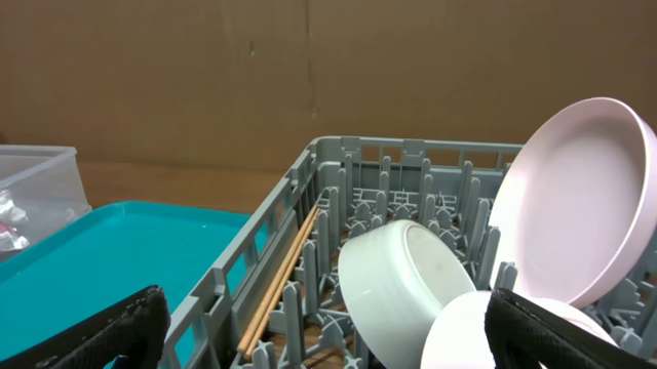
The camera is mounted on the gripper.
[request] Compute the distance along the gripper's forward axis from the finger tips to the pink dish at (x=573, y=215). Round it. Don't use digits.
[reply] seven inches
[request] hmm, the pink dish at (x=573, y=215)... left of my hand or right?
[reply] right
